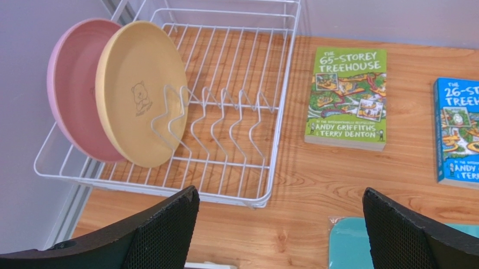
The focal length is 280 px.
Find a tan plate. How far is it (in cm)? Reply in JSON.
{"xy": [140, 104], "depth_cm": 40.1}
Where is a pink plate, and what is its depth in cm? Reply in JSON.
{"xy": [67, 85], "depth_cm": 34.6}
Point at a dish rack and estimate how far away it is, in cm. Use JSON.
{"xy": [221, 130], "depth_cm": 49.8}
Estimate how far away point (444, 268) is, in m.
0.07
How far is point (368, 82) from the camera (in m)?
0.50
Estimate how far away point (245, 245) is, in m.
0.41
